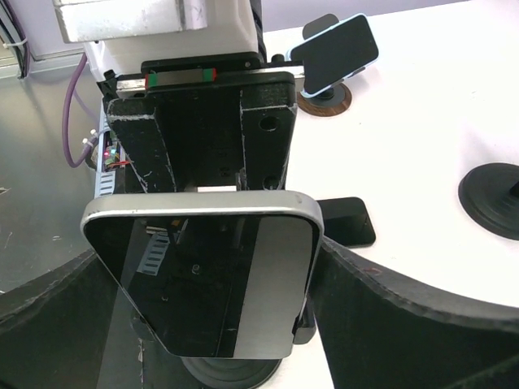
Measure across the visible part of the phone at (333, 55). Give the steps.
True span ≈ 7.7 cm
Opposite edges: (321, 32), (346, 78)
Apparent span = √((346 - 321)² + (78 - 32)²) = 52 px
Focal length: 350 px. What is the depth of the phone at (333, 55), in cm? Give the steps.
Distance from the camera = focal length × true span / apparent span = 350 × 7.7 / 52 = 51.8 cm
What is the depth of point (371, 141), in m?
0.536
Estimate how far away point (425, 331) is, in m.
0.063
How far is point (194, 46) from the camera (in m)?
0.138
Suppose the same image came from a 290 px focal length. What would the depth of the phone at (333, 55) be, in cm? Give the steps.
Distance from the camera = focal length × true span / apparent span = 290 × 7.7 / 52 = 42.9 cm
